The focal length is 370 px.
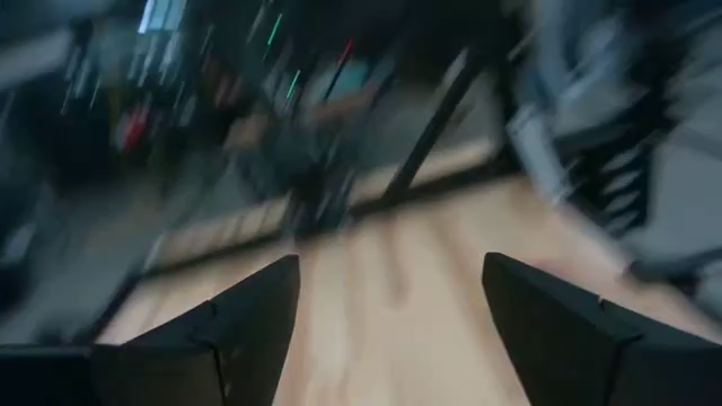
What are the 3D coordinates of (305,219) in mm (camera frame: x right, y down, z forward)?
(-104, 22, 653)

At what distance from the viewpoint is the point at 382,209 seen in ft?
2.171

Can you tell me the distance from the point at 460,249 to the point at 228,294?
17.99 inches

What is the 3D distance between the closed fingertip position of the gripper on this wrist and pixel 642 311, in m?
0.352

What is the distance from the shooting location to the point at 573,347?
6.9 cm

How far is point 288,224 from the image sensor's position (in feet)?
2.240

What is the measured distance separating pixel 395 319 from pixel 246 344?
1.232 ft

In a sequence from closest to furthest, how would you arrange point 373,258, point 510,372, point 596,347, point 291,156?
point 596,347 < point 510,372 < point 373,258 < point 291,156

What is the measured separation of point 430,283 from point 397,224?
0.163m

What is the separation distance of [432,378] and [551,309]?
30.6cm

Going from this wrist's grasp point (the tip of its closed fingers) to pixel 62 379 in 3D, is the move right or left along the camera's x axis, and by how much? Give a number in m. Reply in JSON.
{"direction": "left", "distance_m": 0.039}

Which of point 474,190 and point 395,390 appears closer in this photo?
point 395,390

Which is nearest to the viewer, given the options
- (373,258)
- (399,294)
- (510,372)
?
(510,372)

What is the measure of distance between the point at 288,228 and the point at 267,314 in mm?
603

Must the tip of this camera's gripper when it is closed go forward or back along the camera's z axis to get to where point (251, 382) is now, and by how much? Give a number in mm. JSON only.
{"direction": "back", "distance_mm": 39}

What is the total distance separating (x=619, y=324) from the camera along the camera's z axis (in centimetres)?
6.4

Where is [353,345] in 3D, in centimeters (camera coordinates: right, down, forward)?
(-1.1, 15.5, 40.8)

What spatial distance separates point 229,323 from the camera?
0.064 m

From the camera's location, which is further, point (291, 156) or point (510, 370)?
point (291, 156)

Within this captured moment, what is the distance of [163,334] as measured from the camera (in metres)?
0.060

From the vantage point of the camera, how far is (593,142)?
0.626m

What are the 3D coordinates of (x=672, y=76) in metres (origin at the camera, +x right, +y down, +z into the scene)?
(0.507, -0.214, 0.591)

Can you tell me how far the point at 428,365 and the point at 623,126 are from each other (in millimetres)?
558

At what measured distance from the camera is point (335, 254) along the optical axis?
0.582 metres

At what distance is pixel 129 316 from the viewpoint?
23.53 inches

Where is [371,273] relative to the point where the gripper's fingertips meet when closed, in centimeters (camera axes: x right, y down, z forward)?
(0.2, 7.4, 40.4)

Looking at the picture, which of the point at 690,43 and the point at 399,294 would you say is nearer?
the point at 399,294
